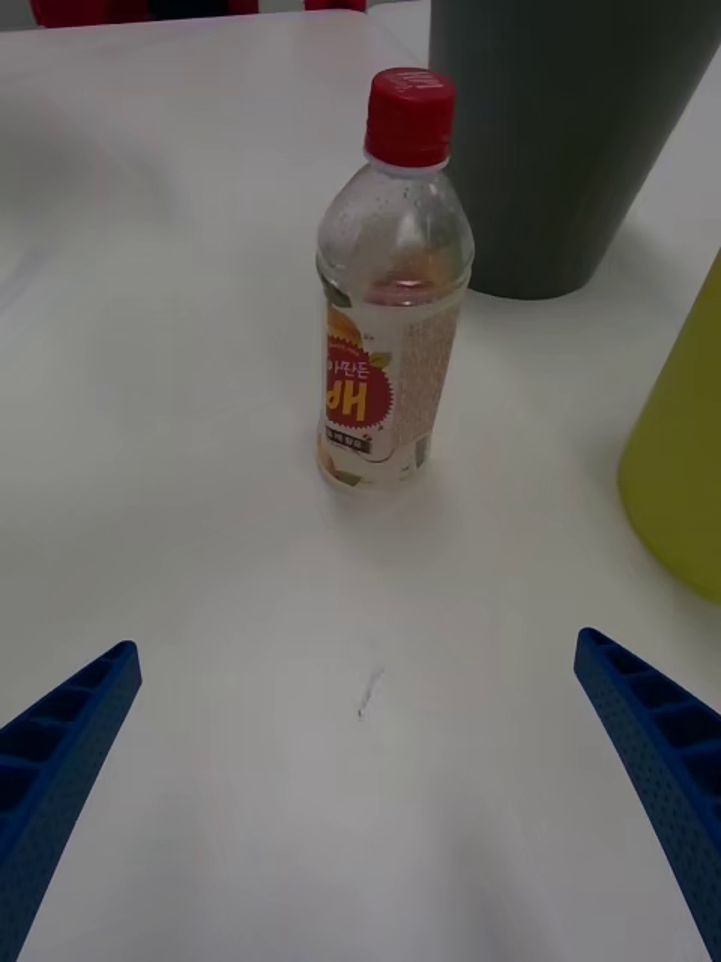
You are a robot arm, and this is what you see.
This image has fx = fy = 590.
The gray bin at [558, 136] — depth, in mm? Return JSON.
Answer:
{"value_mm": 359}
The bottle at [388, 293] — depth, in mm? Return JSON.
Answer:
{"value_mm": 238}
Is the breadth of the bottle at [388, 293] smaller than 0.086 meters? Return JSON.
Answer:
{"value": true}
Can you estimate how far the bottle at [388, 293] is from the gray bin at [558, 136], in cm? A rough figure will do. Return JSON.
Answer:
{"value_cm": 21}
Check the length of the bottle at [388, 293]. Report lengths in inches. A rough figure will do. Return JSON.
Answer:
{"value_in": 8}
